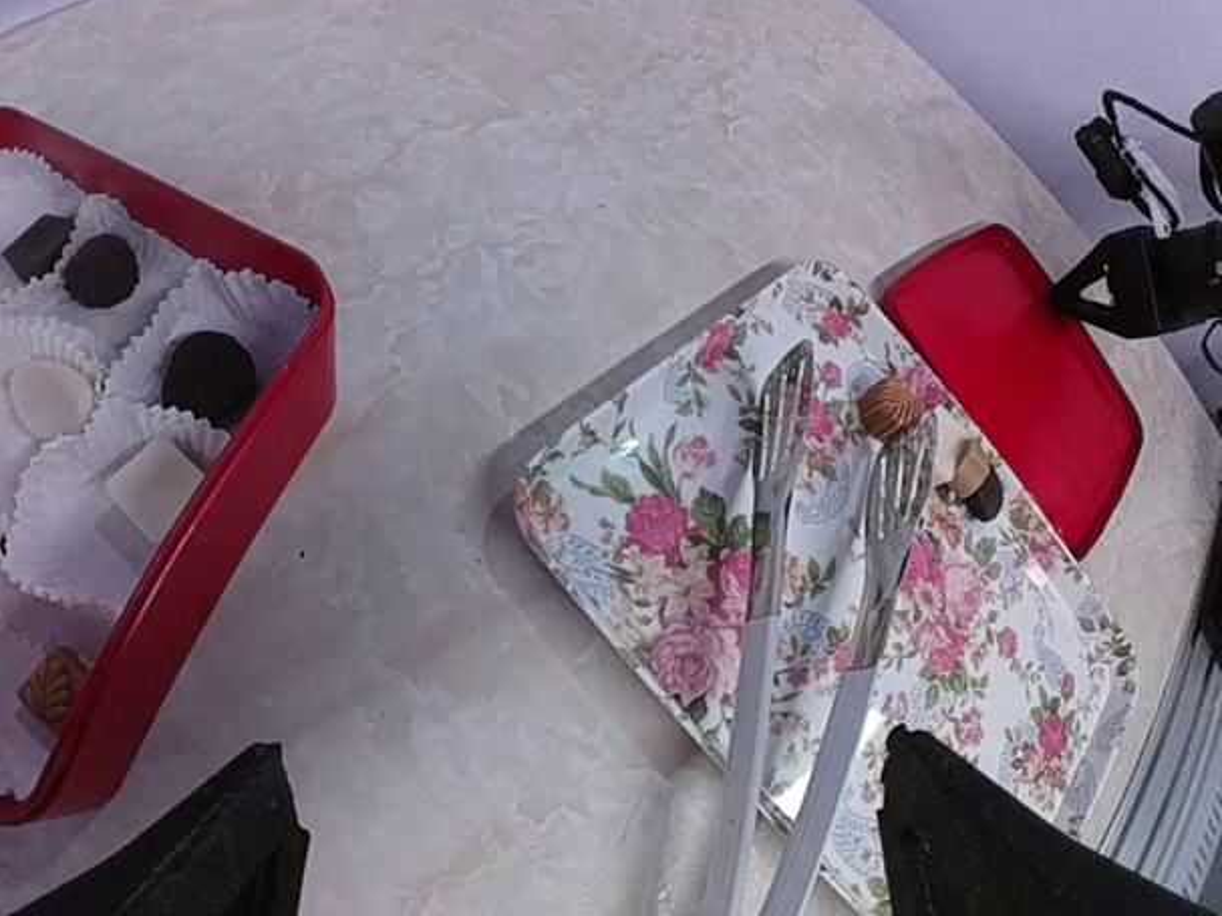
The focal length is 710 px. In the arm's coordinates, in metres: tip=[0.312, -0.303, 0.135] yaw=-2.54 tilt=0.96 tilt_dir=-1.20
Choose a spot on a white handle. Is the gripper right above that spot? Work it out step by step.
White handle: pixel (727, 870)
Where the gripper would land: (463, 776)
Offset right in the picture ≈ 0.077 m
Offset up in the picture ≈ -0.033 m
Picture right, in the arm's axes = (cos(yaw), sin(yaw)) = (cos(-2.54), sin(-2.54)) = (-0.824, -0.566)
Picture up, in the arm's axes = (-sin(yaw), cos(yaw)) = (0.566, -0.824)
Move = offset right × picture right + offset up × picture up = 0.077 × (-0.824, -0.566) + (-0.033) × (0.566, -0.824) = (-0.082, -0.016) m
New position = tip + move = (0.312, -0.303) + (-0.082, -0.016) = (0.230, -0.319) m
Distance to move = √((-0.082)² + (-0.016)²) = 0.084 m
Lined up (within 0.02 m)? 0.084 ≥ 0.02, so no
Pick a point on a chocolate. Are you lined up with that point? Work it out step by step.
Chocolate: pixel (101, 272)
Where the gripper would land: (463, 776)
Offset right in the picture ≈ -0.146 m
Offset up in the picture ≈ 0.151 m
Picture right, in the arm's axes = (cos(yaw), sin(yaw)) = (cos(-2.54), sin(-2.54)) = (-0.824, -0.566)
Picture up, in the arm's axes = (-sin(yaw), cos(yaw)) = (0.566, -0.824)
Move = offset right × picture right + offset up × picture up = -0.146 × (-0.824, -0.566) + 0.151 × (0.566, -0.824) = (0.206, -0.042) m
New position = tip + move = (0.312, -0.303) + (0.206, -0.042) = (0.518, -0.345) m
Distance to move = √(0.206² + (-0.042)²) = 0.210 m
Lined up (within 0.02 m)? 0.210 ≥ 0.02, so no
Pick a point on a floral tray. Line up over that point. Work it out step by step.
Floral tray: pixel (1009, 663)
Where the gripper would land: (463, 776)
Offset right in the picture ≈ 0.246 m
Offset up in the picture ≈ 0.029 m
Picture right, in the arm's axes = (cos(yaw), sin(yaw)) = (cos(-2.54), sin(-2.54)) = (-0.824, -0.566)
Picture up, in the arm's axes = (-sin(yaw), cos(yaw)) = (0.566, -0.824)
Move = offset right × picture right + offset up × picture up = 0.246 × (-0.824, -0.566) + 0.029 × (0.566, -0.824) = (-0.186, -0.163) m
New position = tip + move = (0.312, -0.303) + (-0.186, -0.163) = (0.126, -0.466) m
Distance to move = √((-0.186)² + (-0.163)²) = 0.247 m
Lined up already (within 0.02 m)? 0.247 ≥ 0.02, so no
